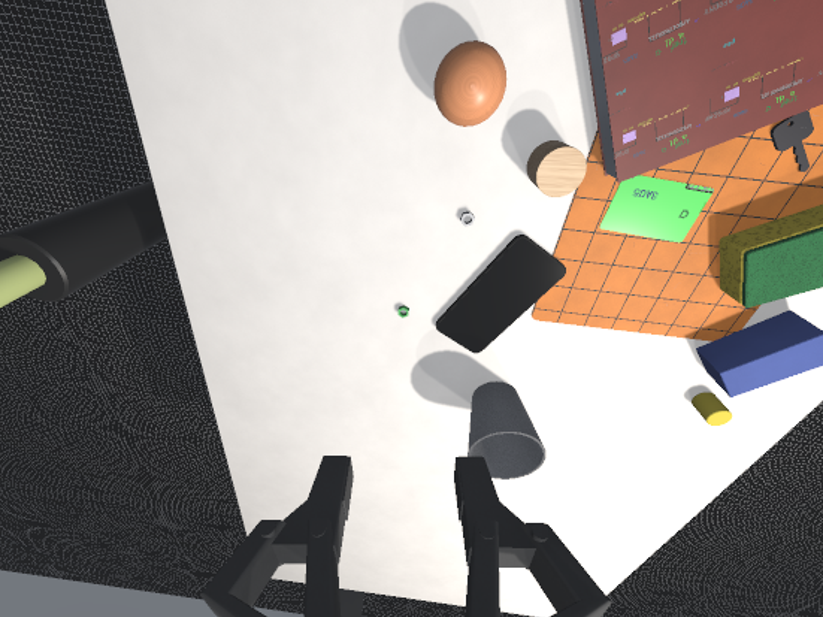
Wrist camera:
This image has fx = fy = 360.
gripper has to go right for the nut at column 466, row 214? yes
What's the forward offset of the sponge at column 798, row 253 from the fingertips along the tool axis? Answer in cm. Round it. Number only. 23
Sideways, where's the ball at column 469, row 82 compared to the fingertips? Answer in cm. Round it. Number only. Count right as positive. 5
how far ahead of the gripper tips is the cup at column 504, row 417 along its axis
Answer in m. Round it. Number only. 0.22
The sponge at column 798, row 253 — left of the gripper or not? no
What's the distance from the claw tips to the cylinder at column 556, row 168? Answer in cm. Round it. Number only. 29
